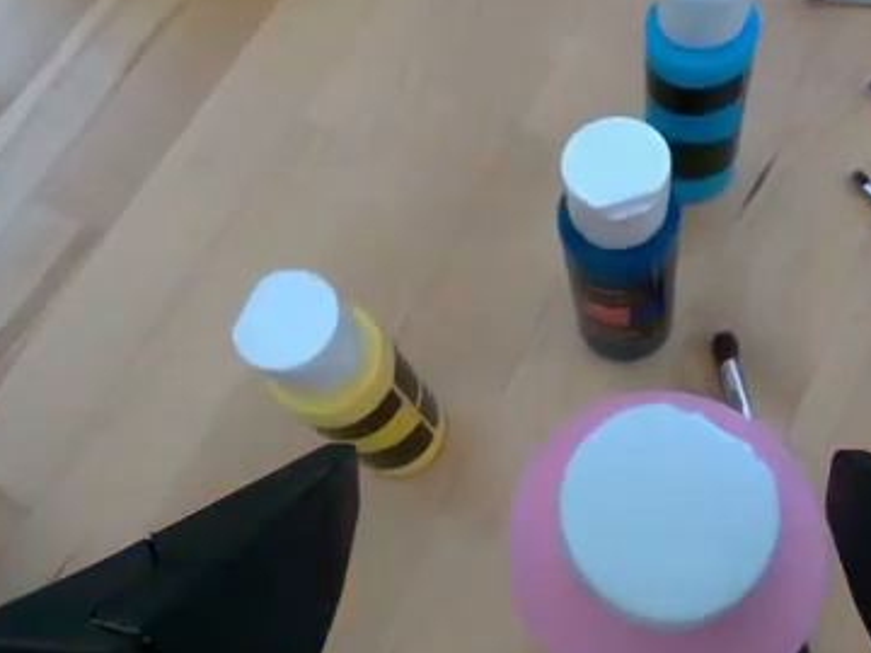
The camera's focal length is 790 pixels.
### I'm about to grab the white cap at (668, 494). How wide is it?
2.7 cm

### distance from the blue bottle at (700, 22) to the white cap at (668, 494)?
16.3 cm

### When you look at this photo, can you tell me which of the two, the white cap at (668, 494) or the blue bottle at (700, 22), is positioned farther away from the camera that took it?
the blue bottle

